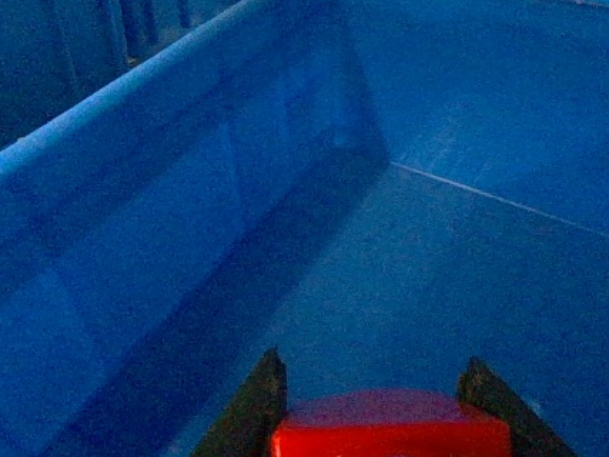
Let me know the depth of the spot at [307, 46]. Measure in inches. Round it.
About 16 inches.

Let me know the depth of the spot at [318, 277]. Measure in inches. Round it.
About 16 inches.

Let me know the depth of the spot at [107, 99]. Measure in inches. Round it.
About 11 inches.

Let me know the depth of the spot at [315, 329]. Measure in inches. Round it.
About 15 inches.

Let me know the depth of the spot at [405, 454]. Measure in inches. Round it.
About 3 inches.

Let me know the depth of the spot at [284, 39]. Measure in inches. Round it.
About 15 inches.

